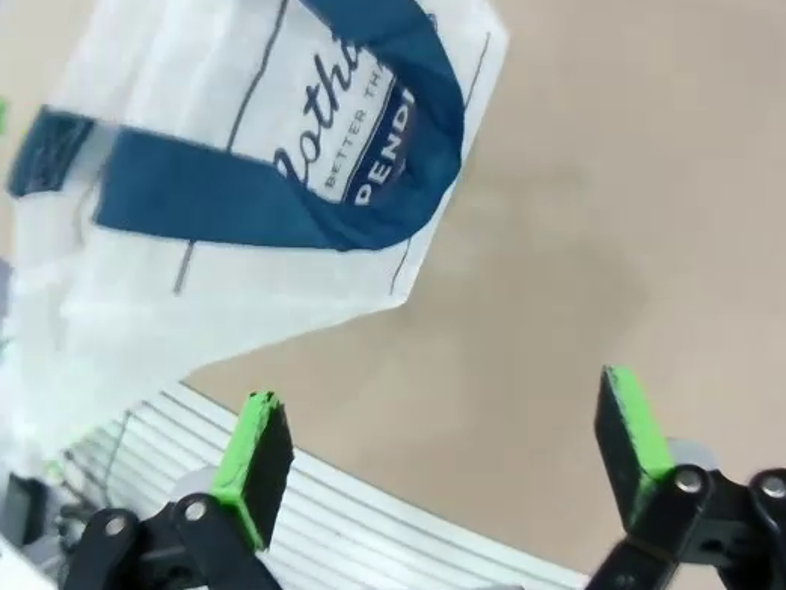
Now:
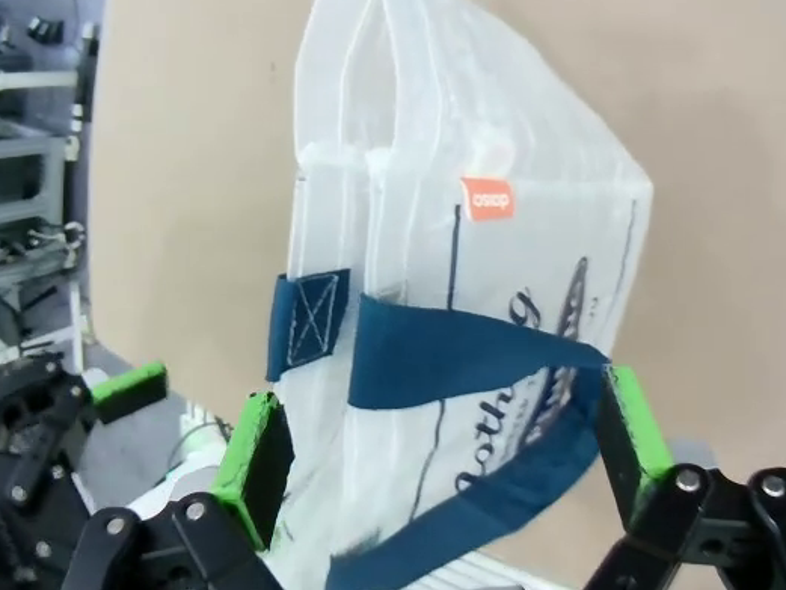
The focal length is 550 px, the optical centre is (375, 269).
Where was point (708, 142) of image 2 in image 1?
[578, 16]
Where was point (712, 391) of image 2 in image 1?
[567, 237]
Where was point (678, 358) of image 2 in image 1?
[533, 200]
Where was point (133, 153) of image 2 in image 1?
[46, 2]
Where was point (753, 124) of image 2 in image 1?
[621, 8]
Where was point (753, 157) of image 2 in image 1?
[618, 33]
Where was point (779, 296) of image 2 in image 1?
[636, 151]
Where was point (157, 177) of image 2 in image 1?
[63, 22]
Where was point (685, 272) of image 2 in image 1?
[546, 119]
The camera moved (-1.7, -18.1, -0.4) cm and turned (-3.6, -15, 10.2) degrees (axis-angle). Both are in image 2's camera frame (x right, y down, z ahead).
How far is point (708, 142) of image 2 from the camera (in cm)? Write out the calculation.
In image 1: (578, 16)
Lens distortion: too large to triangulate
Depth by eye ≈ 35.0 cm
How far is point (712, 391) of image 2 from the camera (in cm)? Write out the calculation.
In image 1: (567, 237)
Lens distortion: too large to triangulate
Depth by eye ≈ 36.8 cm
